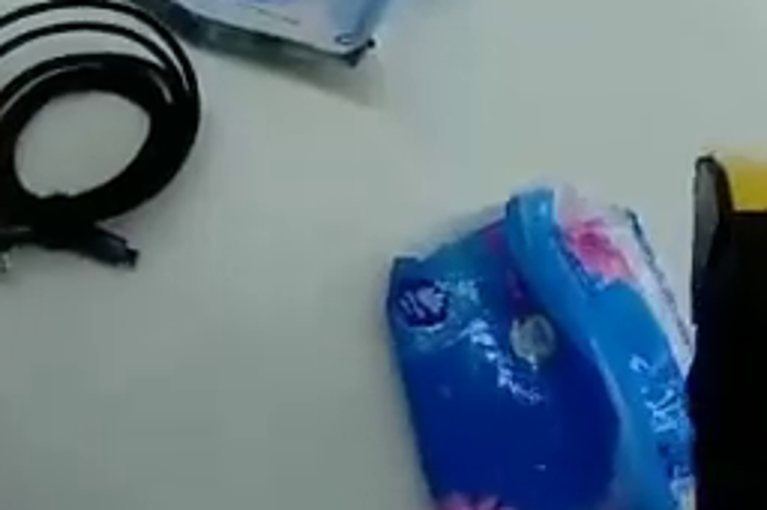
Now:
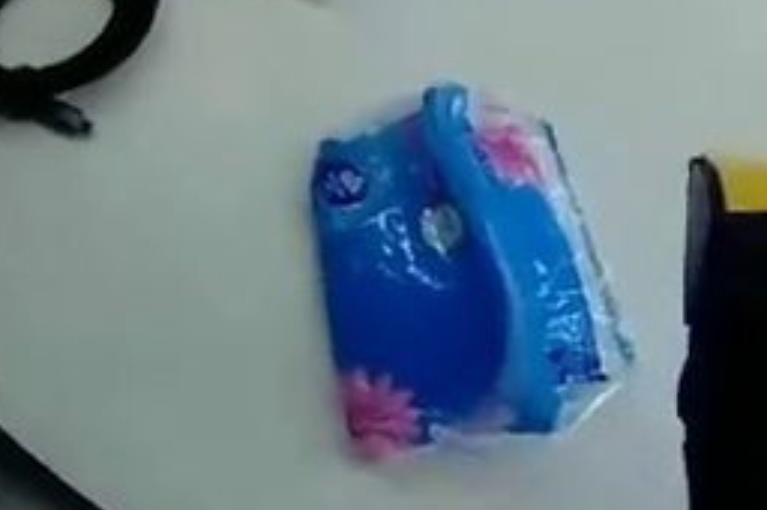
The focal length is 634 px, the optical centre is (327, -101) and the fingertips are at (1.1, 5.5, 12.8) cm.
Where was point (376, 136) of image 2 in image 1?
[454, 249]
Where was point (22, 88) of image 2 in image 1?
[57, 217]
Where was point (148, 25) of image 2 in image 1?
[191, 140]
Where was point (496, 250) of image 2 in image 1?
[597, 357]
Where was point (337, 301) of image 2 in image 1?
[426, 426]
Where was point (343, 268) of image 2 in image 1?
[430, 392]
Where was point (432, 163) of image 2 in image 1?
[518, 272]
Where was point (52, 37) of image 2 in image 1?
[85, 157]
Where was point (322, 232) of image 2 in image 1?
[403, 355]
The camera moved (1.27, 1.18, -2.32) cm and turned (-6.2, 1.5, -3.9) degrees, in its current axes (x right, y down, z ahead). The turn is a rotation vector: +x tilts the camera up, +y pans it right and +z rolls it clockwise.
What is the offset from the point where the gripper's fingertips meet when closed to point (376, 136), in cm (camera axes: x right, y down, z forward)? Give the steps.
Same point in image 1: (454, 249)
Lens distortion: too large to triangulate
Depth by eye ~ 22.9 cm
Right of the camera ~ 1.8 cm
Down from the camera ~ 9.0 cm
Offset = (right, down, depth) - fingertips = (1.8, 9.0, 22.9) - (1.1, 5.5, 12.8) = (0.7, 3.5, 10.1) cm
If I closed now, would that point be between the fingertips? no
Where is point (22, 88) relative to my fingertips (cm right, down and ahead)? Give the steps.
Same point in image 1: (57, 217)
Lens distortion: too large to triangulate
Depth by eye ~ 23.8 cm
Right of the camera ~ -12.9 cm
Down from the camera ~ 8.0 cm
Offset = (right, down, depth) - fingertips = (-12.9, 8.0, 23.8) - (1.1, 5.5, 12.8) = (-14.0, 2.5, 11.0) cm
If I closed now, would that point be between the fingertips? no
